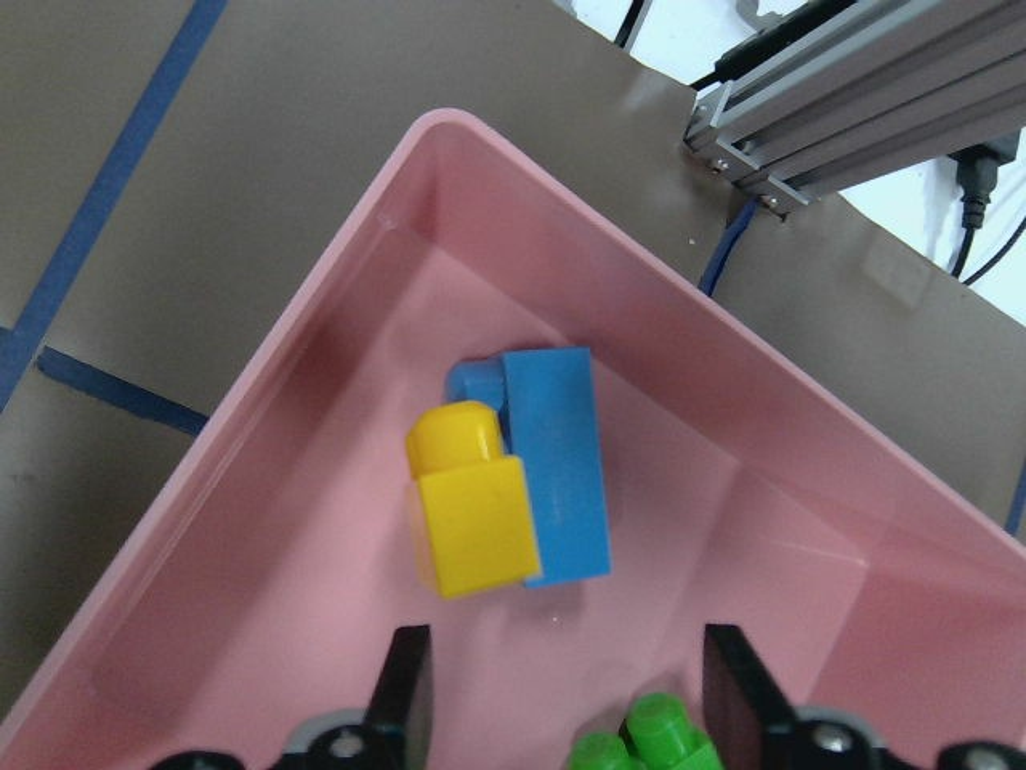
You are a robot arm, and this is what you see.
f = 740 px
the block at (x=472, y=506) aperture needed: 4.2 cm.
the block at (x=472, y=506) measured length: 6.6 cm.
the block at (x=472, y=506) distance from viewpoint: 25.8 cm.
